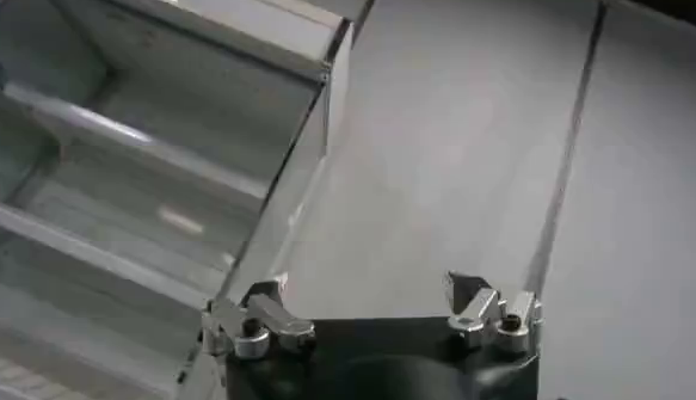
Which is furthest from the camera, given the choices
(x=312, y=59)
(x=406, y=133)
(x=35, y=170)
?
(x=406, y=133)

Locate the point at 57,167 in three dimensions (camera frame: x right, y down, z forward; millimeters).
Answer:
(-1107, -123, 1528)

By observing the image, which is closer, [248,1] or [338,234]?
[248,1]

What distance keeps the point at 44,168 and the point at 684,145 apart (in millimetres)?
2843

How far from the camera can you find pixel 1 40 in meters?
1.217

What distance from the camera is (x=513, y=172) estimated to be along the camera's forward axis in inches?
72.17

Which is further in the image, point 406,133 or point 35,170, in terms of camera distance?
point 406,133

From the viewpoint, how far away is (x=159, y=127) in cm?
162.6

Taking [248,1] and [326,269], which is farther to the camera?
[326,269]

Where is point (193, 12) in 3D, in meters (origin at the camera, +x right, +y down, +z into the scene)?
(-0.443, -0.539, 1.145)

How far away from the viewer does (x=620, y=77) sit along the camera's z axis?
1980mm

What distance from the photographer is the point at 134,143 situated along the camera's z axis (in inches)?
47.79

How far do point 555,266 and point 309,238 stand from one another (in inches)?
43.24

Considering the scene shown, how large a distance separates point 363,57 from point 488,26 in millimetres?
691

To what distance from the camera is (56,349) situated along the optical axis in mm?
1328

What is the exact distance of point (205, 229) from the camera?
1.515m

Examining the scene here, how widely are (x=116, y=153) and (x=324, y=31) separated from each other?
927mm

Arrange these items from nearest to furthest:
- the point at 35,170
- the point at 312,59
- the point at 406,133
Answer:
the point at 312,59, the point at 35,170, the point at 406,133

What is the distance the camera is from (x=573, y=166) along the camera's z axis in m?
1.847

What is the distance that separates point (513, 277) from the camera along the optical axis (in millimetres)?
1715

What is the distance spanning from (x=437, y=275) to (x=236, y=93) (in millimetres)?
1092

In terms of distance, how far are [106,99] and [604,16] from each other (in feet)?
8.147

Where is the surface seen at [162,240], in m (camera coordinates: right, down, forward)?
(-0.690, 0.152, 1.491)
